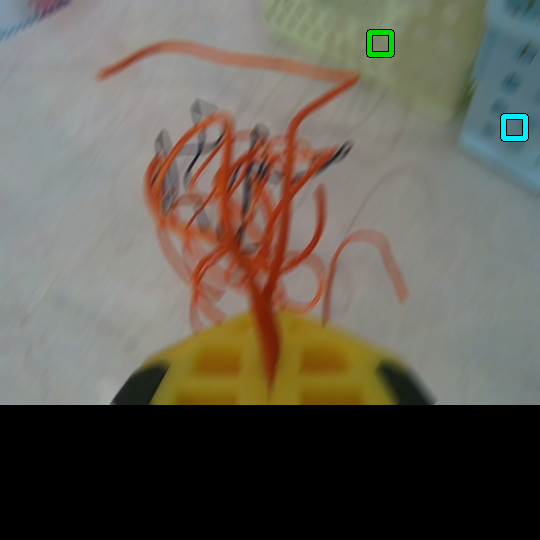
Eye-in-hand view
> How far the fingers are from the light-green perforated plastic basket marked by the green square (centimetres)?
19.1
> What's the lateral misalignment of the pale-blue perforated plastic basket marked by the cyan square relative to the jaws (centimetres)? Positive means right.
11.8
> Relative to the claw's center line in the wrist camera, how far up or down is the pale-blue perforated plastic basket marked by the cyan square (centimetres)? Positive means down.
-3.6
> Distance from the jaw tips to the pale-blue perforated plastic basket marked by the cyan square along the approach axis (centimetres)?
9.1
